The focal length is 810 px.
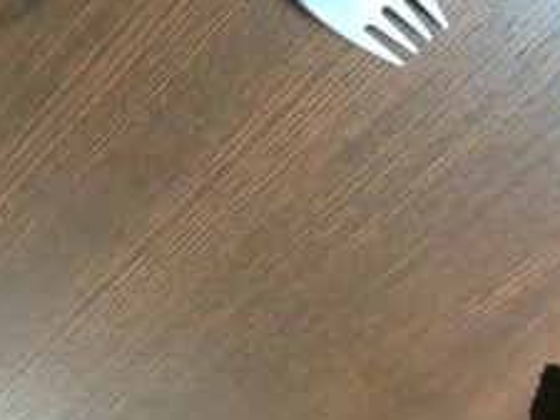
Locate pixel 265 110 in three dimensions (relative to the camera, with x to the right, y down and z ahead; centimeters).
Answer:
(-0.5, -2.9, 23.6)

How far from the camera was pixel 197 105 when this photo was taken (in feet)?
0.752

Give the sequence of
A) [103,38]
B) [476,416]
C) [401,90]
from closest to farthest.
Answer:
[103,38], [401,90], [476,416]

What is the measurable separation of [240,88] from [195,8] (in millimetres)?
28

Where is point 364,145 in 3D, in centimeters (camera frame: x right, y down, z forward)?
(2.4, -2.0, 25.1)

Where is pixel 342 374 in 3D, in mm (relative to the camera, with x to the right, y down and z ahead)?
(20, 58, 306)

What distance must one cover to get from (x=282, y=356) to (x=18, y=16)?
15.4cm

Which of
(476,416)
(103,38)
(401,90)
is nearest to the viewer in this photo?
(103,38)

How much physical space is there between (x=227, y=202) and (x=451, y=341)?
10.5cm

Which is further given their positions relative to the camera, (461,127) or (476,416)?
(476,416)

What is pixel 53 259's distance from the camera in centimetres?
24.8

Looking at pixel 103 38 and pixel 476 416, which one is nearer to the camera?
pixel 103 38

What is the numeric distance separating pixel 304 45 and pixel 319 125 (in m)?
0.027

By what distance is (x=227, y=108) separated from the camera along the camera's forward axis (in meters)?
0.232

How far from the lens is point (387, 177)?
0.260 meters

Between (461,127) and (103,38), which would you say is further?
(461,127)

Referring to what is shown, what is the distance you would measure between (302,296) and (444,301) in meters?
0.050

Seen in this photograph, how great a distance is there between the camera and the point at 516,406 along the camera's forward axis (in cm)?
33.7

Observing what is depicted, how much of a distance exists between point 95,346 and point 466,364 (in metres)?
0.134

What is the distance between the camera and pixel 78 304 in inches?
10.28

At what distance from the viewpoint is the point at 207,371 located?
0.291 meters

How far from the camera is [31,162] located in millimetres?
227

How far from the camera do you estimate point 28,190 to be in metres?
0.232
